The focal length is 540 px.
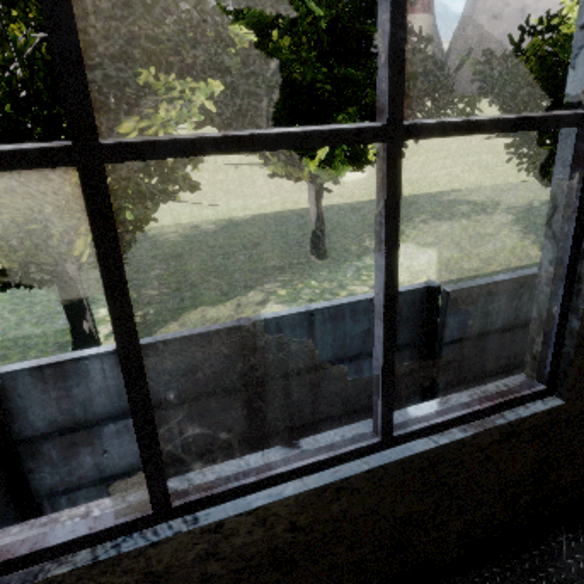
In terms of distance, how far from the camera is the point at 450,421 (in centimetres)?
238

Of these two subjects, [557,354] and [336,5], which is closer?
[557,354]

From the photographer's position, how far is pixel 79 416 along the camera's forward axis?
689 centimetres

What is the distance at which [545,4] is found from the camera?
77.4 m

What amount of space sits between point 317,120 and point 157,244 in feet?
31.4

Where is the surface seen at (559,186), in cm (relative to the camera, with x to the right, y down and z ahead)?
(120, -47, 233)

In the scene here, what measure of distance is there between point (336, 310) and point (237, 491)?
556 cm

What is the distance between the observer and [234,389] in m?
7.48

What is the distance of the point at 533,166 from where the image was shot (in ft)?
44.8

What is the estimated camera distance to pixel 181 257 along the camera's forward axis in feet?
68.3

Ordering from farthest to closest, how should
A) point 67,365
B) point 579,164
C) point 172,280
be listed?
point 172,280
point 67,365
point 579,164

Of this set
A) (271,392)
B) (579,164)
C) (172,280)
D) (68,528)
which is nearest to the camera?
(68,528)

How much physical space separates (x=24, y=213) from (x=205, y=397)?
185 inches

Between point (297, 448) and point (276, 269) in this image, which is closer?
point (297, 448)

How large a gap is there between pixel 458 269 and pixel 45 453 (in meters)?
14.7

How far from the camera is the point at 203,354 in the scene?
7135 millimetres

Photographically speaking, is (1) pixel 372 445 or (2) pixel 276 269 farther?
(2) pixel 276 269

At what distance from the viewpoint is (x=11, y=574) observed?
1.90 m

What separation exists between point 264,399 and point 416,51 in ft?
54.9

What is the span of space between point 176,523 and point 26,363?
5.17m

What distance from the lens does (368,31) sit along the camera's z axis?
1699 centimetres

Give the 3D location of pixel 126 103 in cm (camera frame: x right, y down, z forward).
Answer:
(-227, -263, 811)

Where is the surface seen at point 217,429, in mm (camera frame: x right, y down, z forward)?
(-994, 1921, 7627)
